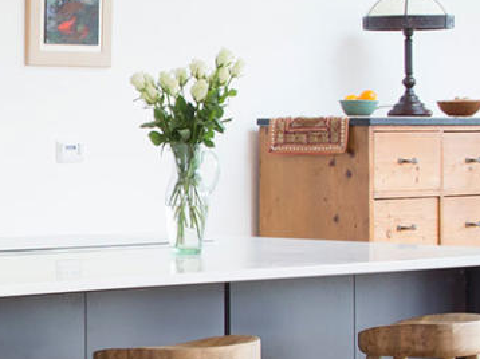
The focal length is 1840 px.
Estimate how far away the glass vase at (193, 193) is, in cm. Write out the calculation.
Edge pixels: (194, 146), (191, 256)
Real span ≈ 28.0 cm
Span in the image = √((194 − 191)² + (256 − 146)²) = 110 px
Distance = focal length × real span ÷ span in the image = 1840 × 28.0 ÷ 110 = 468.4 cm
